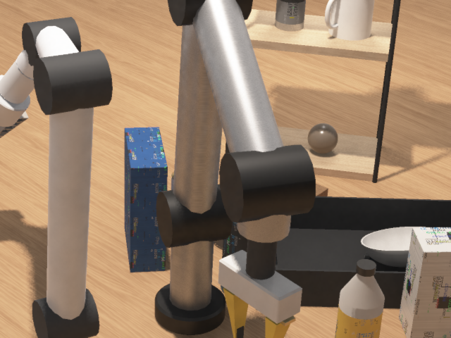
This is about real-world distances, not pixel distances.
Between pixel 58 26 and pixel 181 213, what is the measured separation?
38.1cm

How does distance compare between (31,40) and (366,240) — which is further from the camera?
(366,240)

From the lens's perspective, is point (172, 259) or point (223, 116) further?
point (172, 259)

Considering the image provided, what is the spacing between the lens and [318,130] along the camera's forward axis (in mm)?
2314

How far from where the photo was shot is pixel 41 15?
3065mm

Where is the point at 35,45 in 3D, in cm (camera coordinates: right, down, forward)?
(-31.2, -20.3, 174.9)

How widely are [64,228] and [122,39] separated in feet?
5.080

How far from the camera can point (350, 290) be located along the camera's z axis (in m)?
1.649

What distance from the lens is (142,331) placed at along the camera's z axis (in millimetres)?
1786

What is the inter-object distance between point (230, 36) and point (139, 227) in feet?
1.801

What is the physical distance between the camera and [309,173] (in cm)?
137.0

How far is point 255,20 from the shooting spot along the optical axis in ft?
7.462

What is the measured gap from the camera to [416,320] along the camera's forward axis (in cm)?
176.5

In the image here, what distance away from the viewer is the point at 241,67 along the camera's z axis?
4.701 ft

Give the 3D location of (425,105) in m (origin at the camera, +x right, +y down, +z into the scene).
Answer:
(0.496, -0.158, 2.644)

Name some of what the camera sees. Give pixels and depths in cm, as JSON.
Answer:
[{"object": "bottle", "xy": [361, 304], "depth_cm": 163.9}, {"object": "box", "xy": [143, 197], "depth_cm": 186.5}]

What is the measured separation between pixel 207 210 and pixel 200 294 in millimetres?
164

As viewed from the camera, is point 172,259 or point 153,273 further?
point 153,273
